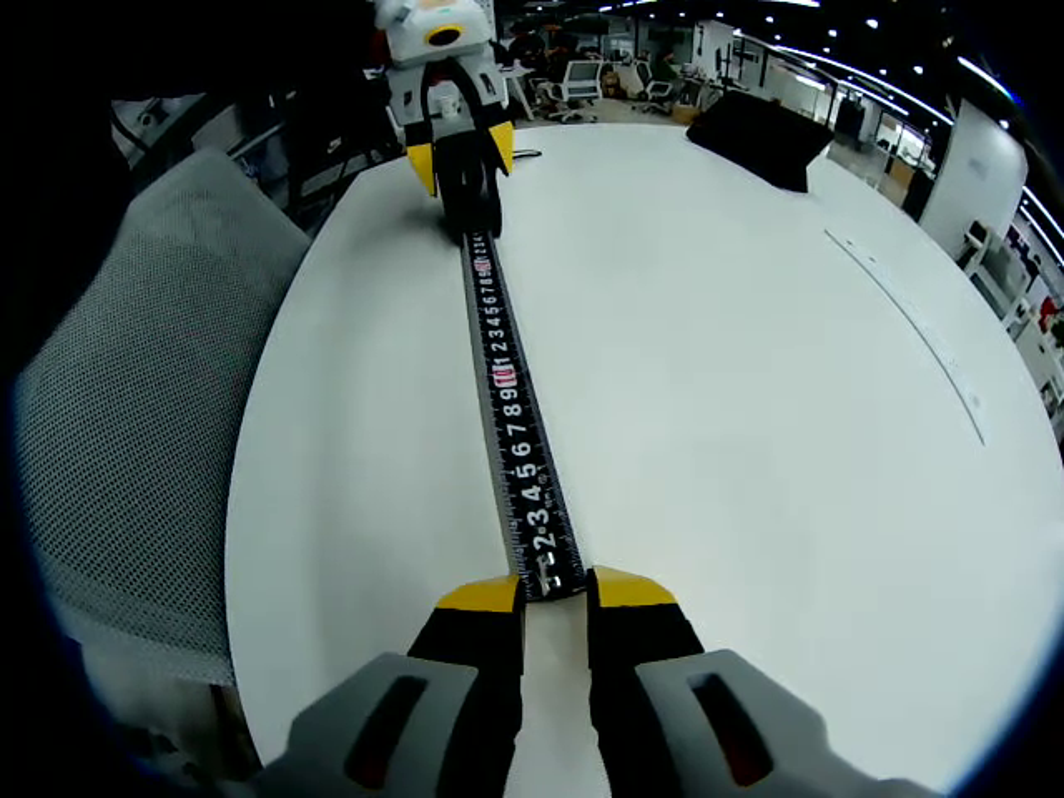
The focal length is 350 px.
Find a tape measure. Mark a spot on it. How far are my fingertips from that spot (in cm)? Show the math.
Where the fingertips would meet: at (554, 569), depth ≈ 12.5 cm
Tape measure: at (529, 499), depth ≈ 13.3 cm
Forward = object depth - fingertip depth = 13.3 - 12.5 = 0.8 cm
Right of the fingertips ≈ -1.0 cm
Down from the fingertips ≈ -2.7 cm
Total distance = √(forward² + right² + down²) = √(0.8² + (-1.0)² + (-2.7)²) = 3.0 cm
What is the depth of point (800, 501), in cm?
13.4
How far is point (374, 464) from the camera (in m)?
0.160
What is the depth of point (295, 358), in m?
0.207
